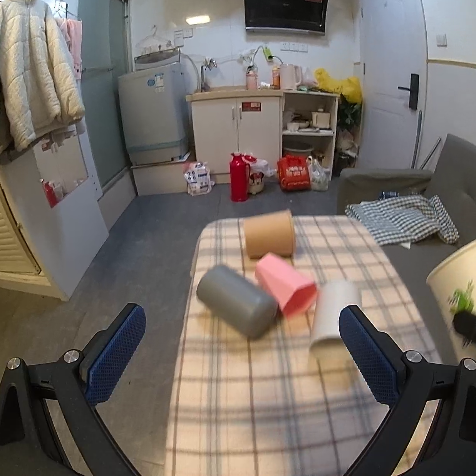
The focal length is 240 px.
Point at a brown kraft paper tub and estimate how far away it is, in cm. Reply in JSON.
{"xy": [268, 233], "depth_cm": 41.4}
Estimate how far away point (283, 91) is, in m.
1.563
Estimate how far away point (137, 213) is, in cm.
168.8
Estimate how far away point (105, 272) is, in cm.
116.6
